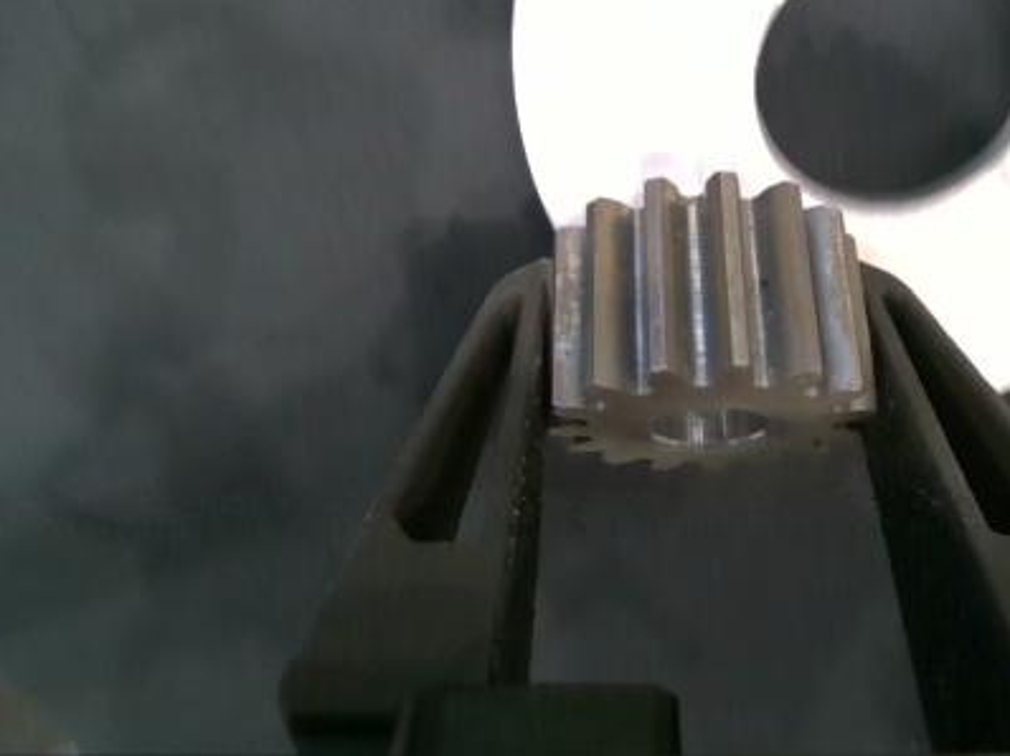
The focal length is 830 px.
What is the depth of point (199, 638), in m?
0.219
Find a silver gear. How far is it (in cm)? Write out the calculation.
Position in the image: (711, 351)
Opposite edges: (553, 332), (862, 306)
Size in the image = sqrt((862 - 553)^2 + (332 - 306)^2) = 310 px
Real size: about 3.8 cm
Distance from the camera = focal length * real size / size in the image = 830 * 3.8 / 310 = 10.2 cm
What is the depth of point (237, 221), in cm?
17.2
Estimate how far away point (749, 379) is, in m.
0.094
